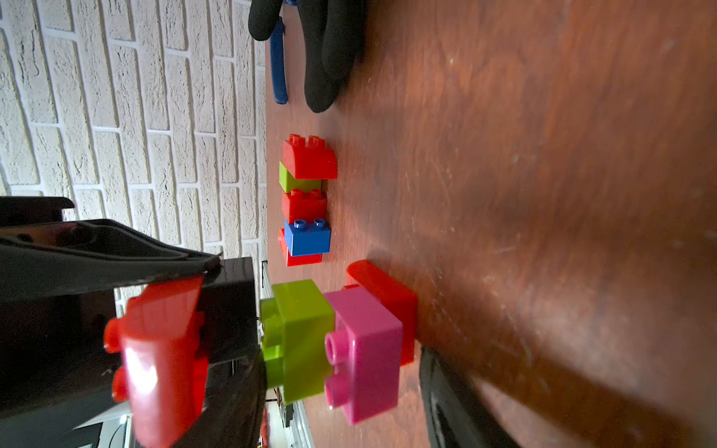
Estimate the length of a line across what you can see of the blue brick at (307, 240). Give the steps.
True size ≈ 2.4 cm
Endpoints: (307, 222), (307, 254)
Size in the image = 254 − 222 = 32 px
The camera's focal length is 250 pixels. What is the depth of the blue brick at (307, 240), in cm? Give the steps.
Distance from the camera = focal length × true size ÷ size in the image = 250 × 2.4 ÷ 32 = 18.8 cm
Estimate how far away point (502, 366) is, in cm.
7.2
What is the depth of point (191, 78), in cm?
55.0
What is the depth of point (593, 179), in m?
0.05
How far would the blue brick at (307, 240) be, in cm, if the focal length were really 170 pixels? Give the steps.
Distance from the camera = focal length × true size ÷ size in the image = 170 × 2.4 ÷ 32 = 12.8 cm
